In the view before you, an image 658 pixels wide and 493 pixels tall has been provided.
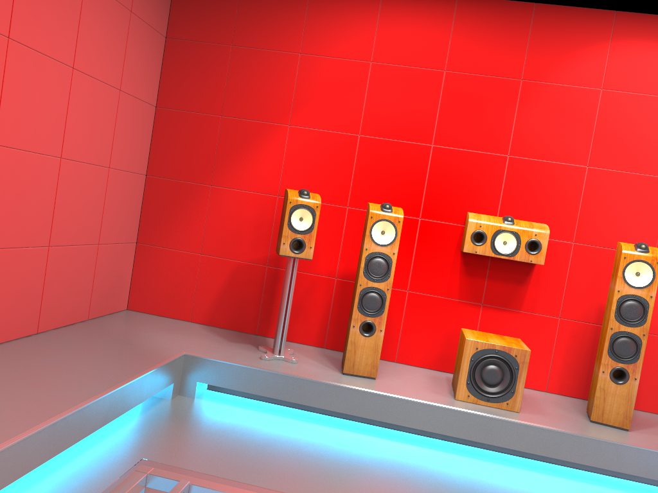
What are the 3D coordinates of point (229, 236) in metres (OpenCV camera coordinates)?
(-0.71, -0.07, 4.07)

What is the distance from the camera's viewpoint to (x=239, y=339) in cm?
384

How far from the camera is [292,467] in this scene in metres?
2.62

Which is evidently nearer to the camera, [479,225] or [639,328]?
[639,328]

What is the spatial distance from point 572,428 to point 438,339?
103cm

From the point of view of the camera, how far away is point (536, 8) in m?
3.70

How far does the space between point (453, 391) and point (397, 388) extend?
35cm

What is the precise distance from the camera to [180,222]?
4.12 meters

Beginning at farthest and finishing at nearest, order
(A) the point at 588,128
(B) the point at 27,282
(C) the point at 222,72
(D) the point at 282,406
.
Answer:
(C) the point at 222,72
(A) the point at 588,128
(D) the point at 282,406
(B) the point at 27,282

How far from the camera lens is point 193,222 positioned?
13.5 feet

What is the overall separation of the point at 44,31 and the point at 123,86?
31.3 inches

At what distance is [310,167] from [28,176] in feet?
5.78

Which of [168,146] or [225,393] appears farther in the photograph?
[168,146]

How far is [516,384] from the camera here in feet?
10.5

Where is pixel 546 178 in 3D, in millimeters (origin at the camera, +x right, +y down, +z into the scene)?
(1419, -442, 3718)

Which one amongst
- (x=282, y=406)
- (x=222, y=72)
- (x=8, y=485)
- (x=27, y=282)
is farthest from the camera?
(x=222, y=72)

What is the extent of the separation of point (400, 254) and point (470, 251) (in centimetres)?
50

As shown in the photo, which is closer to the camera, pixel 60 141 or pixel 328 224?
pixel 60 141

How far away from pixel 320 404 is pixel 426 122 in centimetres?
196

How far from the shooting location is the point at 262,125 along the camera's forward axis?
4009 millimetres

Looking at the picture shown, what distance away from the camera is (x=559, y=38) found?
3681 mm

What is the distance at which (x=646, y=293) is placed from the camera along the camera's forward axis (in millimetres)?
3140

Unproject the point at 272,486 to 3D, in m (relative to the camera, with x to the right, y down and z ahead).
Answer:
(-0.24, 1.02, 2.42)
